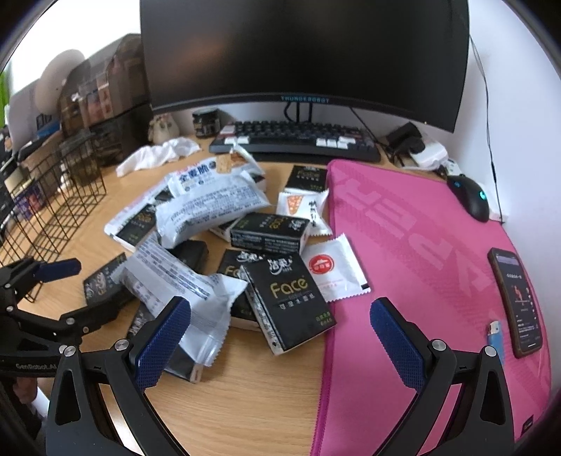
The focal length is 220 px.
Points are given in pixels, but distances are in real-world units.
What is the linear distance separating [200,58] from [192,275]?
321 mm

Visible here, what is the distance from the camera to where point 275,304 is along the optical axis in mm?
133

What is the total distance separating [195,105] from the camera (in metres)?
0.292

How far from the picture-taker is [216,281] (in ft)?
0.423

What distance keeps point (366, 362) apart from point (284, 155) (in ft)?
1.047

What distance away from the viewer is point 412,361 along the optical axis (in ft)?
0.198

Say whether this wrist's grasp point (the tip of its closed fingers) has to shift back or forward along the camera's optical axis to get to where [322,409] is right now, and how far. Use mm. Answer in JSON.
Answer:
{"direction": "back", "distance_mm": 23}

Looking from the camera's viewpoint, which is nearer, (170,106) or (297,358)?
(297,358)

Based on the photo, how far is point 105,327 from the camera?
13.7 centimetres

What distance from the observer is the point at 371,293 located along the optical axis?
16.7 cm

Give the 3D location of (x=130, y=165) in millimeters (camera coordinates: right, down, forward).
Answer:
(-296, -140, 338)

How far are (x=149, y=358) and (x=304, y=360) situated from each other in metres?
0.106

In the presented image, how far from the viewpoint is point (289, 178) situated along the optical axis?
0.862ft

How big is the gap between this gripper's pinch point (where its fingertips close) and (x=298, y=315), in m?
0.019

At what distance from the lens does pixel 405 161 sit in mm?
367

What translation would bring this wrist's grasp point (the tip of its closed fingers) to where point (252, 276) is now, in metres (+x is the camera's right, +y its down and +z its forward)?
(-0.019, -0.010, 0.011)

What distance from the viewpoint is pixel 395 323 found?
0.260 ft

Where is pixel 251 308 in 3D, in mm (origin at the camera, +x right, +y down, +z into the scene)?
(-19, 49, 142)

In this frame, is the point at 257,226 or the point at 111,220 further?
the point at 111,220

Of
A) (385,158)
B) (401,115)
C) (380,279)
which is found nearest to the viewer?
(380,279)

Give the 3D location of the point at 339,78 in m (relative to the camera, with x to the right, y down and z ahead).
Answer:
(0.087, -0.228, 0.244)

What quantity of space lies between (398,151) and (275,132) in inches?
9.42

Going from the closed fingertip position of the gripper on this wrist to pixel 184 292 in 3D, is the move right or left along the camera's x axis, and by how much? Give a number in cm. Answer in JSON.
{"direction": "left", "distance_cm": 6.1}

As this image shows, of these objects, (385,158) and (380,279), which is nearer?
(380,279)

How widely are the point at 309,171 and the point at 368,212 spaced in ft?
0.303

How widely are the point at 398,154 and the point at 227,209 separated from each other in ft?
1.171

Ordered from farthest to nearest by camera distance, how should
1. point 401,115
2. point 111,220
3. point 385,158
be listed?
point 385,158 → point 401,115 → point 111,220
